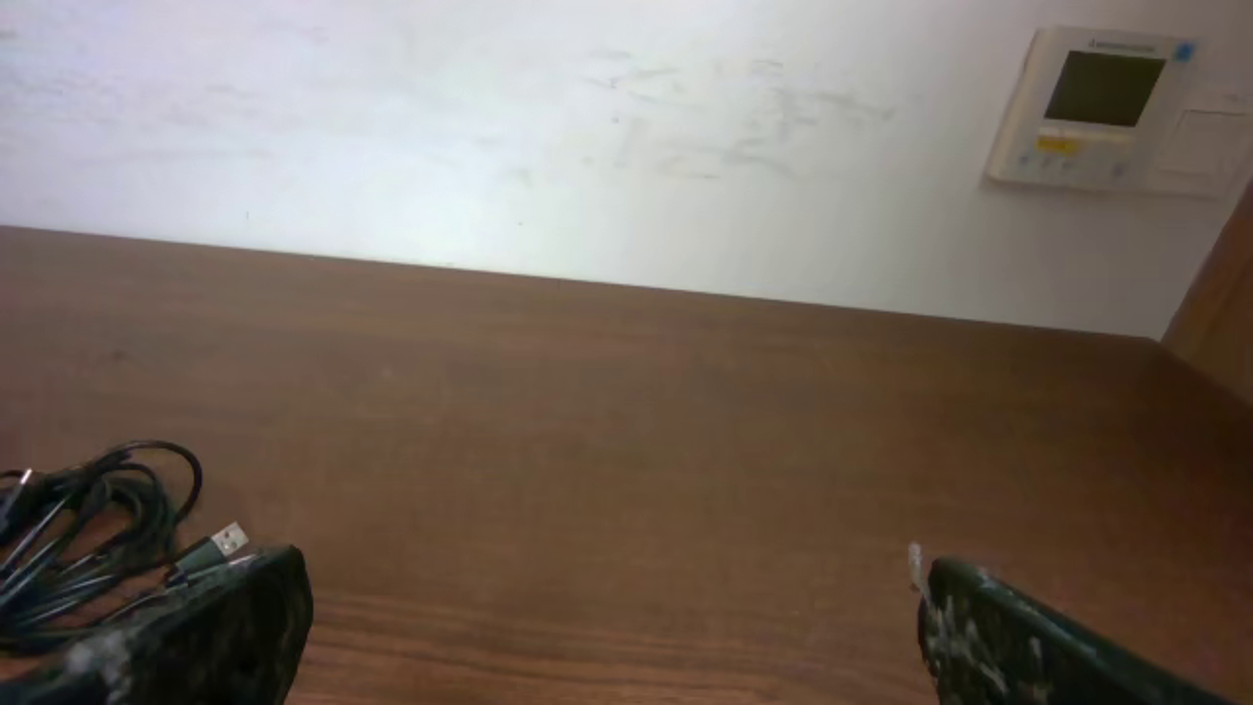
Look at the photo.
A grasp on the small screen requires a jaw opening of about 56 millimetres.
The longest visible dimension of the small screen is 82 millimetres.
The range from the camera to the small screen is 542 millimetres.
